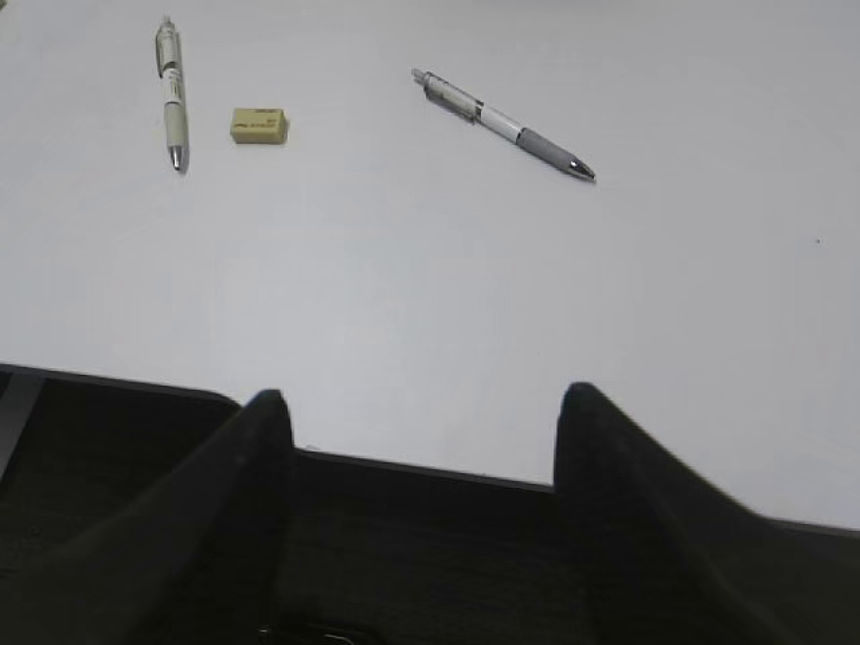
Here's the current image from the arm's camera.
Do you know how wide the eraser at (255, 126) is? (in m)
0.022 m
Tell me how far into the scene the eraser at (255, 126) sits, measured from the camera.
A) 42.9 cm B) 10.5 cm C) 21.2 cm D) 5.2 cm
A) 42.9 cm
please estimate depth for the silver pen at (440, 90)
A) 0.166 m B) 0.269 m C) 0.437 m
C) 0.437 m
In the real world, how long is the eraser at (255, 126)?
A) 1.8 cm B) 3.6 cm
B) 3.6 cm
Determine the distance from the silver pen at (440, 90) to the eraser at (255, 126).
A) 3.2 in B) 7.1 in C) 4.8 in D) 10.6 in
C) 4.8 in
